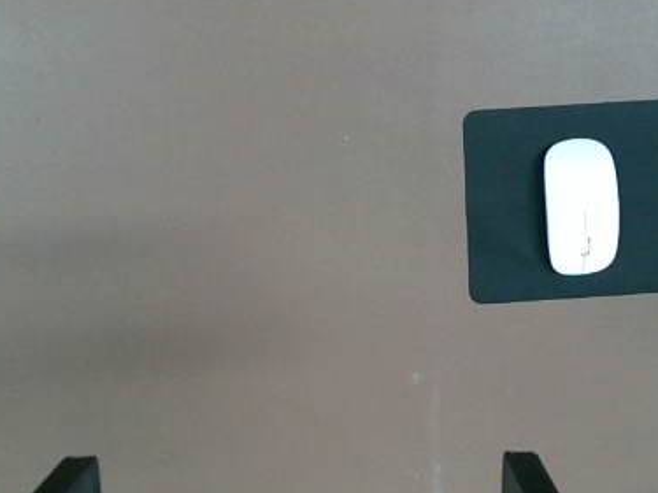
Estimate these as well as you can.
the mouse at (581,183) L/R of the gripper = right
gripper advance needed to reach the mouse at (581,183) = 15.3in
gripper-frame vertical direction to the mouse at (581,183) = up
